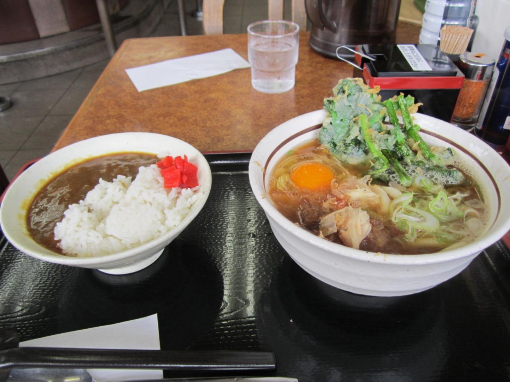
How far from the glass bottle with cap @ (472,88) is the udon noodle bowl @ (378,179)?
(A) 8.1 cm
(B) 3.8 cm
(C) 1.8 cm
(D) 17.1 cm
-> (D)
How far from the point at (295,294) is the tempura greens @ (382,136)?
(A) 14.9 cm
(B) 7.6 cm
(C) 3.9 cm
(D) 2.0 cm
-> (A)
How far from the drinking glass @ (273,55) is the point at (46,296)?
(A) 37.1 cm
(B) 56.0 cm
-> (A)
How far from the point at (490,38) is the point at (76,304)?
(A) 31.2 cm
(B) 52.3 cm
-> (B)
